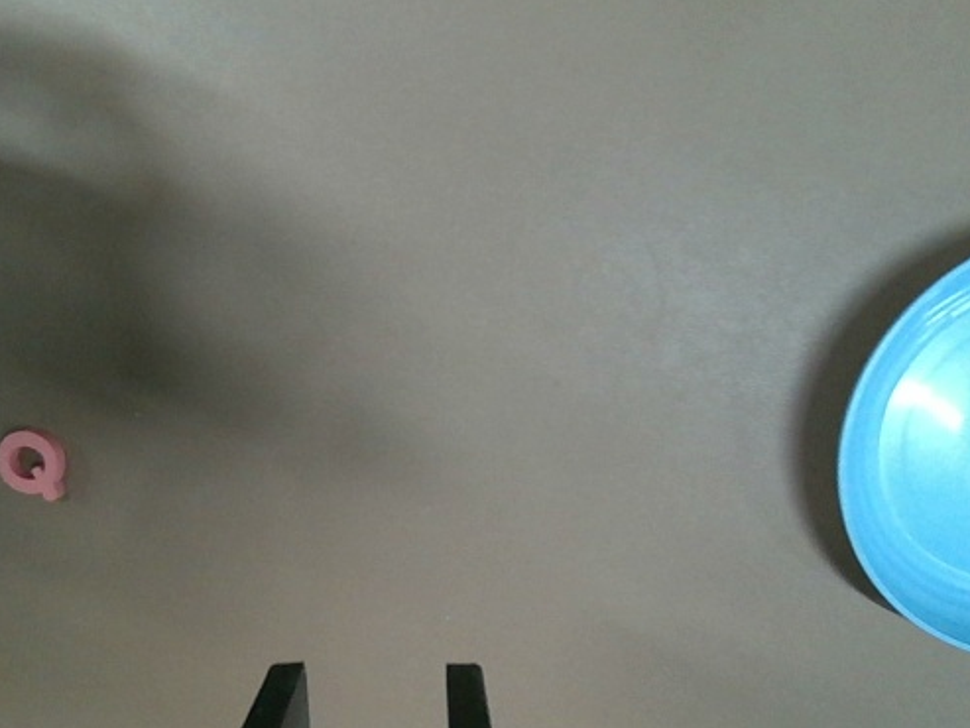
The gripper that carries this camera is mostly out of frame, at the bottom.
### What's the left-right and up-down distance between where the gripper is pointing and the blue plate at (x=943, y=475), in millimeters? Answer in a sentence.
The move is 251 mm to the right and 15 mm up.

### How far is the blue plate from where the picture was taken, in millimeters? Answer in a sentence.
The depth is 348 mm.

